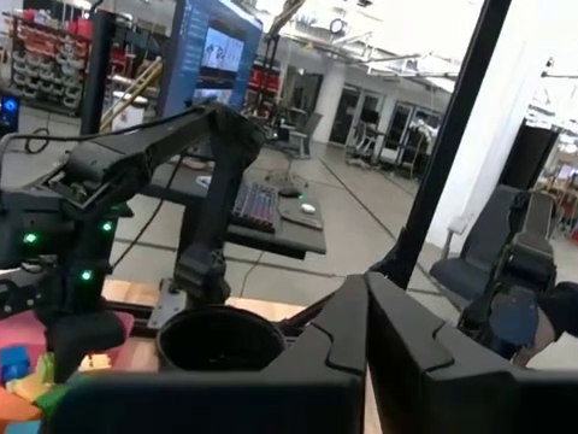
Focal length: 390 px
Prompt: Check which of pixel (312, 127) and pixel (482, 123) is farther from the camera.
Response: pixel (312, 127)

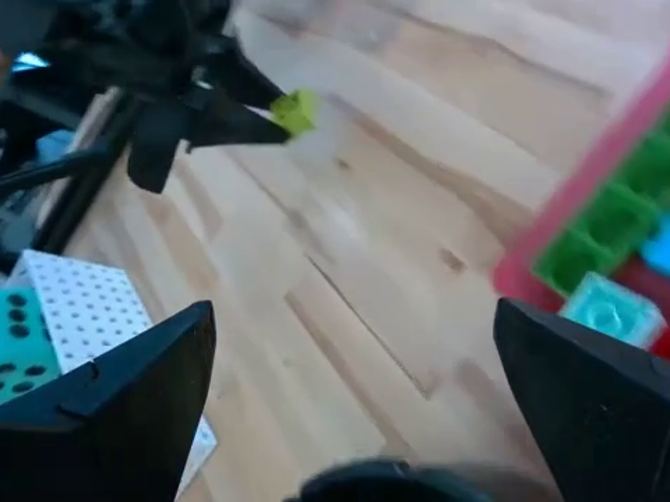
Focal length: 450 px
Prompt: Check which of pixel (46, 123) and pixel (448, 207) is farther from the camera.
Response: pixel (46, 123)

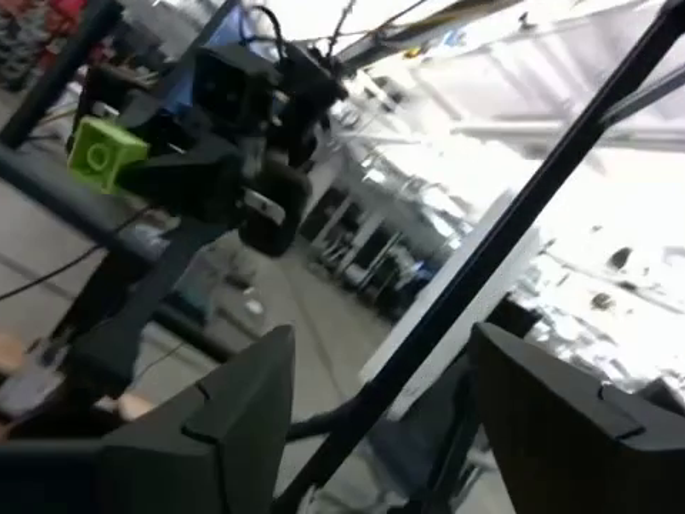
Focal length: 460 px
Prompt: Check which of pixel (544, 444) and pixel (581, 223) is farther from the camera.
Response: pixel (581, 223)

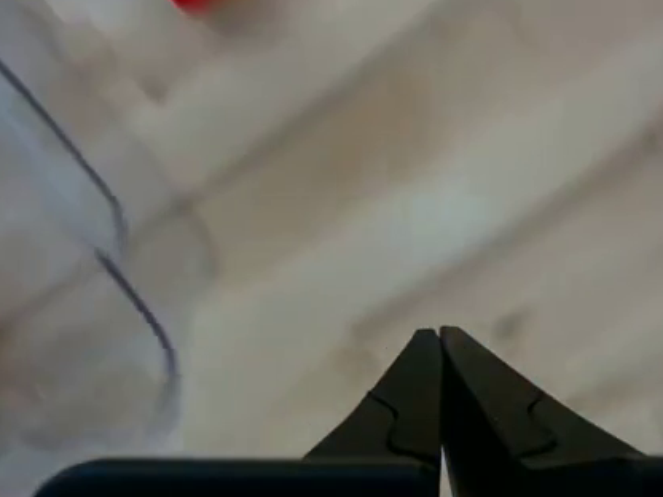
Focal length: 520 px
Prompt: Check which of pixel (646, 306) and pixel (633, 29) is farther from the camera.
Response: pixel (646, 306)

